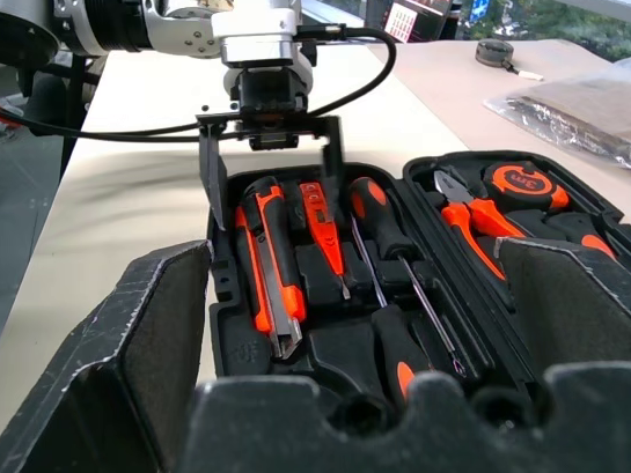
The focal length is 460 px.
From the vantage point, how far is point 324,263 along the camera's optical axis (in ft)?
0.93

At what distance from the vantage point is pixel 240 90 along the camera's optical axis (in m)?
0.28

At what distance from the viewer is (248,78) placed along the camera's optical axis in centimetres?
27.8

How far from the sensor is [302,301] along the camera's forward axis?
0.25 meters

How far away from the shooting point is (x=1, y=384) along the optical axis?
23.3cm

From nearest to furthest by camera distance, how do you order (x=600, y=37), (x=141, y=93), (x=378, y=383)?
(x=378, y=383), (x=141, y=93), (x=600, y=37)

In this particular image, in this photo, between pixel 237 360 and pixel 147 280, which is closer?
pixel 147 280

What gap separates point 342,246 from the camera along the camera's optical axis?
0.971 ft

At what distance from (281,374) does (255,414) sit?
0.603ft

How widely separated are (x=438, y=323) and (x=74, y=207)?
28.2cm

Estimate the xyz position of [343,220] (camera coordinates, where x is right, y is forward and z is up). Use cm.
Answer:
(2.0, 32.0, 1.2)

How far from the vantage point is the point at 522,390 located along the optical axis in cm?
19.3

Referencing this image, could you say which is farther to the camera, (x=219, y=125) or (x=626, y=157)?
(x=626, y=157)

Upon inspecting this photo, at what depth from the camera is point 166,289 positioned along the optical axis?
74 millimetres

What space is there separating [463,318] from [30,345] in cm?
23.8

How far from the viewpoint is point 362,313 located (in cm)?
26.3

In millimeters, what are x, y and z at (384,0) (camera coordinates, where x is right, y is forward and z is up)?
(182, 1196, 617)

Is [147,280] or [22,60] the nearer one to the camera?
[147,280]

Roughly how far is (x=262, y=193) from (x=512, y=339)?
0.600 feet

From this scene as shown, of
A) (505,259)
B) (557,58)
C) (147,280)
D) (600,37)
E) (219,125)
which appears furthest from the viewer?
(600,37)

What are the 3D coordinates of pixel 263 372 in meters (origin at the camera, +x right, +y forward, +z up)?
(-0.025, 0.222, -0.066)

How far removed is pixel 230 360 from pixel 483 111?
0.45 m

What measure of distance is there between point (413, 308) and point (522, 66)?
1.895ft
